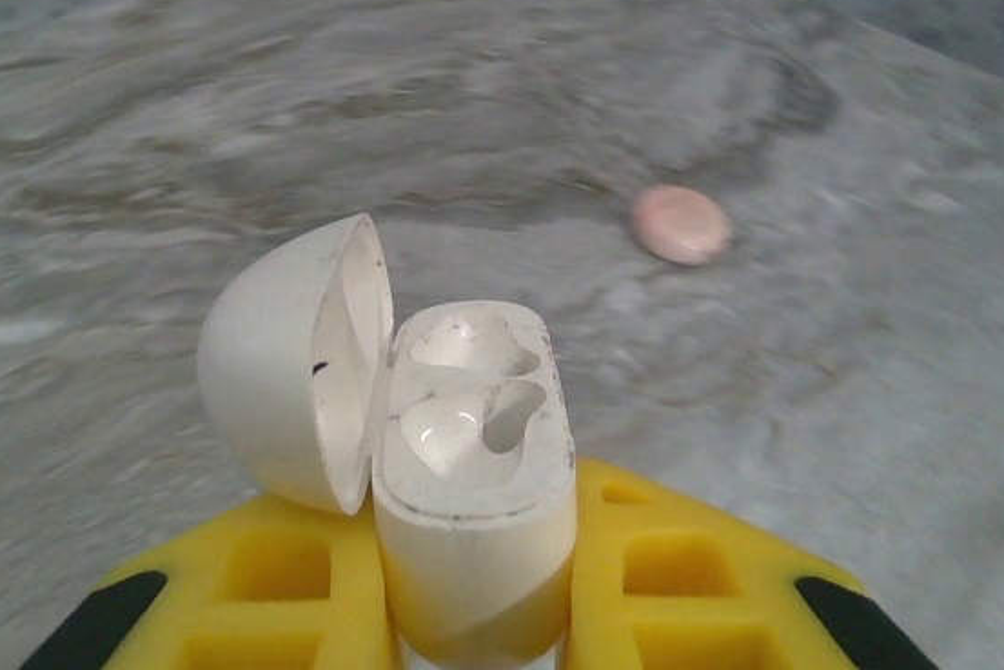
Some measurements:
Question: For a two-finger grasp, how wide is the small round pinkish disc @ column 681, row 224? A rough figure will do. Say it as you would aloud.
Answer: five centimetres

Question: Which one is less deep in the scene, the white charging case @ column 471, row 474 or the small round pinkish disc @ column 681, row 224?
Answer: the white charging case

